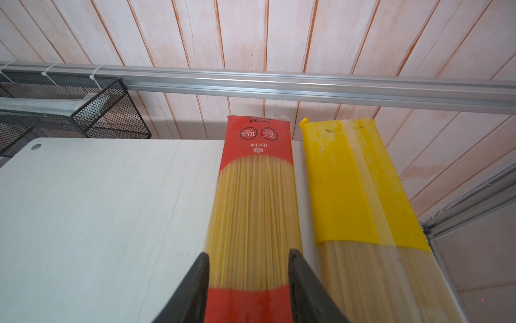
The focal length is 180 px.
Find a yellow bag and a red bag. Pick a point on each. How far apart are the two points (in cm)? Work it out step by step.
Yellow bag: at (348, 190), depth: about 16.3 cm
Red bag: at (253, 201), depth: about 16.0 cm
Difference across the image: about 8.8 cm
Depth difference = 16.3 - 16.0 = 0.3 cm
Straight-line distance = sqrt(difference across the image^2 + depth difference^2) = sqrt(8.8^2 + 0.3^2) = 8.8 cm
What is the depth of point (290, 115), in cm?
36.6
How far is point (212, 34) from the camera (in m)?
0.29
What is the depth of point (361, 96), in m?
0.27
